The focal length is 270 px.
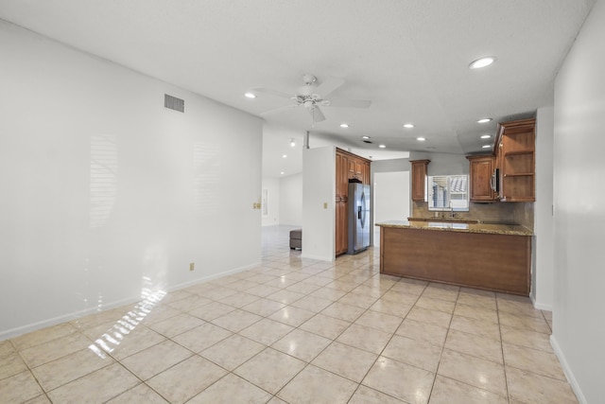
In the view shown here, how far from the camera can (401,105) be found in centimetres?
382

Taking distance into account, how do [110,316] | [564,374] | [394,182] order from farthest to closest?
[394,182], [110,316], [564,374]

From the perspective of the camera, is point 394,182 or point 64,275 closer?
point 64,275

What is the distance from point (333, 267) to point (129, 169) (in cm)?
378

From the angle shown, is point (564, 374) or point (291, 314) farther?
point (291, 314)

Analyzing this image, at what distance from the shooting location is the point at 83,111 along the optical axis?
9.64 ft

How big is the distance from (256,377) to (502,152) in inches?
168

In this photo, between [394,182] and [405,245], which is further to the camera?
[394,182]

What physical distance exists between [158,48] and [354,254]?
5422mm

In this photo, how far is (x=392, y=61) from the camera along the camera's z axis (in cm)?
266

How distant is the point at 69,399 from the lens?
5.76ft

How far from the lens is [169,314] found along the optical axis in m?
3.06

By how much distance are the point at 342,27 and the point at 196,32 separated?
1313 millimetres

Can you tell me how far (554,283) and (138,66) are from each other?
16.2 feet

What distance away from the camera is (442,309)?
130 inches

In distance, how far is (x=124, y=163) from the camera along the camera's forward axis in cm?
327

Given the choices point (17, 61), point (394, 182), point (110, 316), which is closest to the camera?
point (17, 61)

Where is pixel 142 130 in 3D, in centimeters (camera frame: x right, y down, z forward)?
(-205, -92, 345)

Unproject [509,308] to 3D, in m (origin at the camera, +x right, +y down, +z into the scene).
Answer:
(2.58, 1.33, 3.36)

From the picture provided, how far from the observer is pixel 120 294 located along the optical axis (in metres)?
3.27

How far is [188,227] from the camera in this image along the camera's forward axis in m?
4.00

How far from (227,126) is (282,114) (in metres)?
0.96

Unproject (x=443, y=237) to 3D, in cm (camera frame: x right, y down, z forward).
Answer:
(225, 57, 429)
